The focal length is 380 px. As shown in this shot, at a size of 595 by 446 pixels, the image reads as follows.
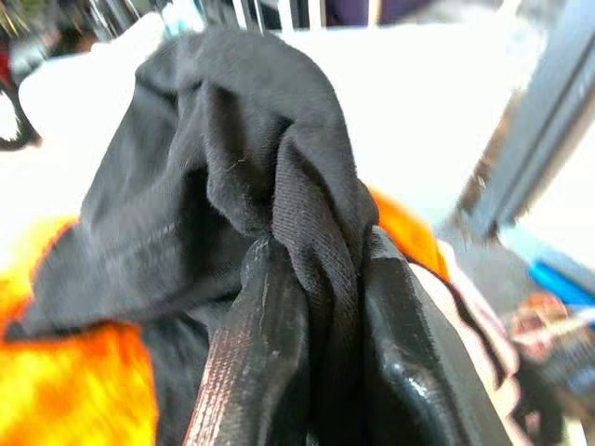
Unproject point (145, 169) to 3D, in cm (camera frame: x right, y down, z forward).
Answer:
(-5.4, -1.8, 13.5)

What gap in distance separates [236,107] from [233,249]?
0.041m

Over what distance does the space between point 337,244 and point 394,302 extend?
1.4 cm

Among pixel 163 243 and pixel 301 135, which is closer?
pixel 301 135

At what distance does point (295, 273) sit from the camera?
0.227ft

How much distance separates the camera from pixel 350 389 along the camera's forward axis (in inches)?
2.63

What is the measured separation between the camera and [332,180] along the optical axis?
7.6cm

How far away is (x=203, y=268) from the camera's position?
0.111 metres

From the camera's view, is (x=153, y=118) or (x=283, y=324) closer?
(x=283, y=324)

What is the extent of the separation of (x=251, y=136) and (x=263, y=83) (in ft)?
0.041

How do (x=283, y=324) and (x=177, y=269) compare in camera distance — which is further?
(x=177, y=269)

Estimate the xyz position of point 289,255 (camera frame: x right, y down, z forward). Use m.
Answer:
(-0.002, 0.007, 0.073)

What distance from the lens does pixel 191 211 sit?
0.348 feet

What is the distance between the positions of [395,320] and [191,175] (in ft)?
0.226

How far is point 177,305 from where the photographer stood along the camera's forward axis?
0.121 metres

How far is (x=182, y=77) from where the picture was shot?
0.112 m

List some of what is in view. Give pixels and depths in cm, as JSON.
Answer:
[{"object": "black garment", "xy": [233, 186], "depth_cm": 8.6}]

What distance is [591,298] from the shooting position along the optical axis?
0.696m
